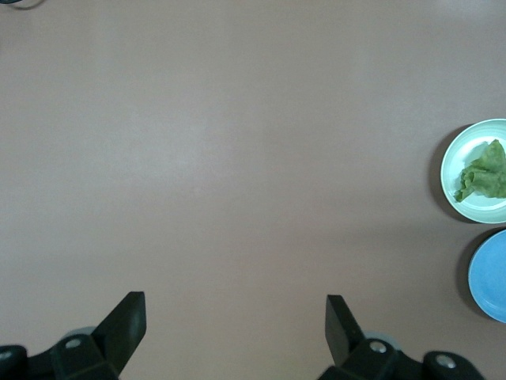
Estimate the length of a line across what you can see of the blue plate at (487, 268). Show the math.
Actual size ≈ 15.2 cm
Edges: (487, 239), (487, 313)
Apparent size = 313 − 239 = 74 px
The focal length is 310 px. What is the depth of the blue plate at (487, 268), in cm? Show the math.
Distance = focal length × actual size ÷ apparent size = 310 × 15.2 ÷ 74 = 63.7 cm
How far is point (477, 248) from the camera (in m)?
0.62
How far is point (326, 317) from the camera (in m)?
0.15
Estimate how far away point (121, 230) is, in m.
0.66
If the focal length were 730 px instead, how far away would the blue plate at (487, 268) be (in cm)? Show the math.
Distance = focal length × actual size ÷ apparent size = 730 × 15.2 ÷ 74 = 149.9 cm
